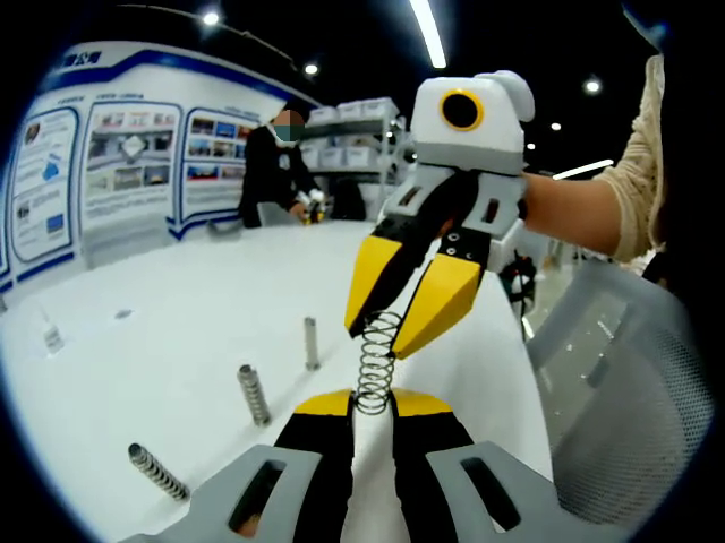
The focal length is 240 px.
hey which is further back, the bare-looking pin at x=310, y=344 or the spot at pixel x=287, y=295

spot at pixel x=287, y=295

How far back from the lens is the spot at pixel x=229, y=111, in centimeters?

171.5

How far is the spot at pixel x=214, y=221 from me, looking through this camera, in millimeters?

1991

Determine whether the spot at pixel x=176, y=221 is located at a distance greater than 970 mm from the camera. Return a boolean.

True

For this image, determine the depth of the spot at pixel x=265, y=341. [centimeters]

27.2

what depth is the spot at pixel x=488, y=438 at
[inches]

5.9

